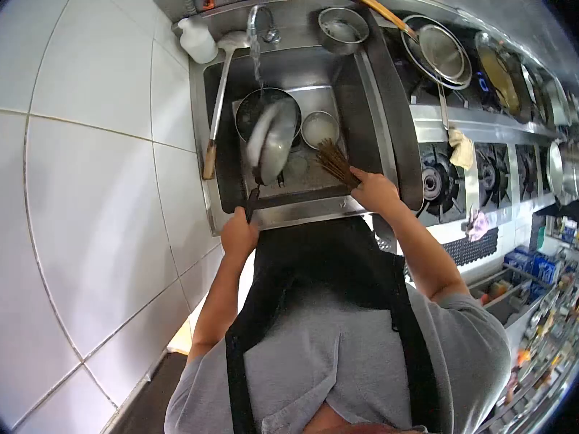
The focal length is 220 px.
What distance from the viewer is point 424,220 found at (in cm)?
70.3

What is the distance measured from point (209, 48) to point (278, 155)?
43.7cm

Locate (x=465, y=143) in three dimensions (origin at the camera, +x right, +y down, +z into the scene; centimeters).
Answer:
(68.5, -27.7, 62.3)

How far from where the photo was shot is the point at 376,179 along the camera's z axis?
1.665ft

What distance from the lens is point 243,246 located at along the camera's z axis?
52.2 cm

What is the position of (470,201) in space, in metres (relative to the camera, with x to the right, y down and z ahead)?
(0.743, -0.058, 0.685)

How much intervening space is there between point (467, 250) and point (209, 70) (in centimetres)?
229.7

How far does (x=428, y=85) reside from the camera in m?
0.532

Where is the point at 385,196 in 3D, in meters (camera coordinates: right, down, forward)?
(0.220, -0.046, 0.475)

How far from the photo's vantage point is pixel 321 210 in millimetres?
644

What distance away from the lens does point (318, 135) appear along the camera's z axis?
0.992 meters

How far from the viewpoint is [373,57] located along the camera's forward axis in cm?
55.3

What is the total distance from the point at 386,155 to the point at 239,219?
483mm

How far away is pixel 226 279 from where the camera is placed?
0.475 m

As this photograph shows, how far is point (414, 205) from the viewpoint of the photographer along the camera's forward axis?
544 mm
